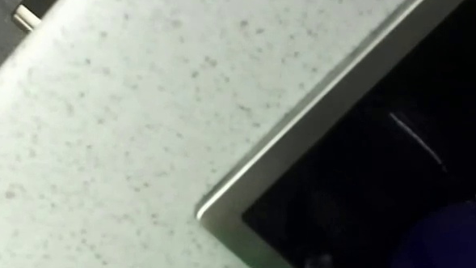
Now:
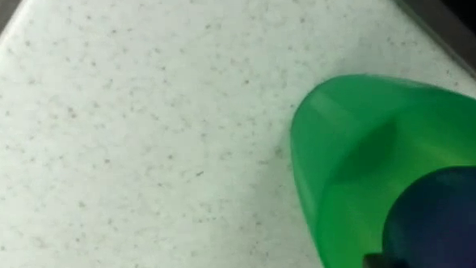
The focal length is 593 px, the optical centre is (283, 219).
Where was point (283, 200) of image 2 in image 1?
out of view
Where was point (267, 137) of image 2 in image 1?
out of view
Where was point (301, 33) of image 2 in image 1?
out of view
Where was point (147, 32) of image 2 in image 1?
out of view
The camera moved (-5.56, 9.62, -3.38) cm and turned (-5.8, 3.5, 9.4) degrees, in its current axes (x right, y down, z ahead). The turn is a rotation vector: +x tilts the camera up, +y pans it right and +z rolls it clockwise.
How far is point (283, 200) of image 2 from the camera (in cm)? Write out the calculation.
Match in image 1: out of view, so can't triangulate
Depth by eye ≈ 27.1 cm
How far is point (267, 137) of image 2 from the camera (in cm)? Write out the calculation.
Match in image 1: out of view, so can't triangulate
Depth by eye ≈ 25.5 cm
